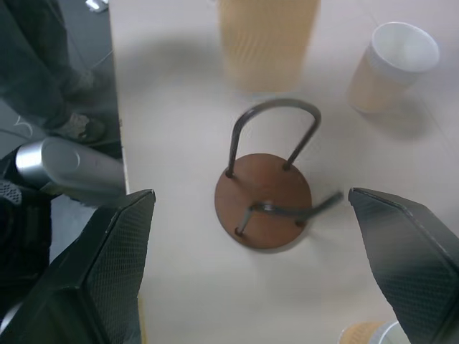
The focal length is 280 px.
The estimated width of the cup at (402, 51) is 6.2 centimeters.
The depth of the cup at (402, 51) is 32.3 centimeters.
